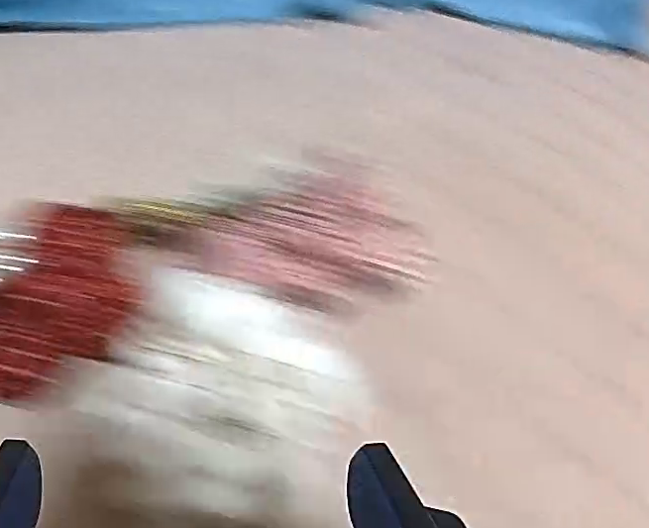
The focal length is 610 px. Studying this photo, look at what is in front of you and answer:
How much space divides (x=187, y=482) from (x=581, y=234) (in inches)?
8.34

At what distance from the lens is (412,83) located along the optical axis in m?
0.356

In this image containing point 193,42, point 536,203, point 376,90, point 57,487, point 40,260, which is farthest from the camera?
point 193,42

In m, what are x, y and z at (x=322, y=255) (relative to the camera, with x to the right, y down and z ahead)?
(-0.001, -0.003, 0.235)

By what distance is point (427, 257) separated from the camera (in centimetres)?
26.9

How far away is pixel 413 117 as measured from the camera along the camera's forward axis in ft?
1.096

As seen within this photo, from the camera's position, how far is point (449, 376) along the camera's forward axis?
0.231 m

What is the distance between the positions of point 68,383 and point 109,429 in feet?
0.086

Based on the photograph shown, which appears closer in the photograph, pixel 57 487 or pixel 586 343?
pixel 57 487

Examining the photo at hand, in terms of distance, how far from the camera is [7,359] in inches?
8.16

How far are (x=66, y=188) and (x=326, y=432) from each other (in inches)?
7.27

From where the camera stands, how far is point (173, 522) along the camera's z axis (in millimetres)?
189

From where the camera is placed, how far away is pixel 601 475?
8.03 inches

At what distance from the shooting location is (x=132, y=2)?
1.358ft

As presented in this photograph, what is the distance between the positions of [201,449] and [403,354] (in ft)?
0.283

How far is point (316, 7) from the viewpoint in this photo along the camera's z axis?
0.408 m

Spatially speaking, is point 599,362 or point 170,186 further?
point 170,186

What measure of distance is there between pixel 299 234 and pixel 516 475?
4.89 inches

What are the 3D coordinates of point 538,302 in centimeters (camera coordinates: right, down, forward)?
(9.4, 1.6, 25.4)

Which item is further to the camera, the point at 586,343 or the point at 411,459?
the point at 586,343

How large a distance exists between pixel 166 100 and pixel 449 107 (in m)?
0.165

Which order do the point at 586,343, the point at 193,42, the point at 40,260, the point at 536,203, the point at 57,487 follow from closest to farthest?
the point at 57,487 → the point at 40,260 → the point at 586,343 → the point at 536,203 → the point at 193,42

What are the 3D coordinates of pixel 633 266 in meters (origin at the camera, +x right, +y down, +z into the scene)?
(0.151, 0.000, 0.268)
